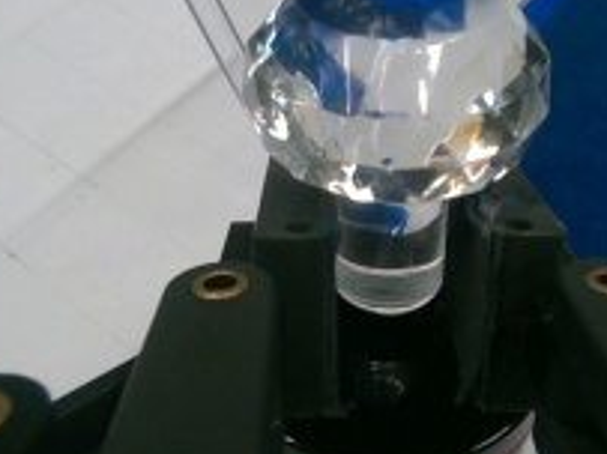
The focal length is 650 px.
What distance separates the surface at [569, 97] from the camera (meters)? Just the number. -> 0.176
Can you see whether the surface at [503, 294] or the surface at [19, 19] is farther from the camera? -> surface at [19, 19]
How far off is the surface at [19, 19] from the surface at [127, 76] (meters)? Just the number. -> 0.058
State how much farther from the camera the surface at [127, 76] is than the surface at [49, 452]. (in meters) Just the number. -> 0.161
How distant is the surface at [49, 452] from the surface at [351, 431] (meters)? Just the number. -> 0.044
